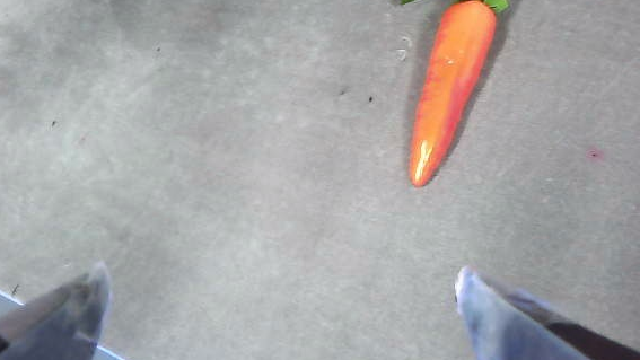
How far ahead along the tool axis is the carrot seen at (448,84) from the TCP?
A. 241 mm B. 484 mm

A

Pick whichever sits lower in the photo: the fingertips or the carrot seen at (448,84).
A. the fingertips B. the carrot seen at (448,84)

A

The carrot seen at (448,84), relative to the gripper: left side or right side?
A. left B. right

B

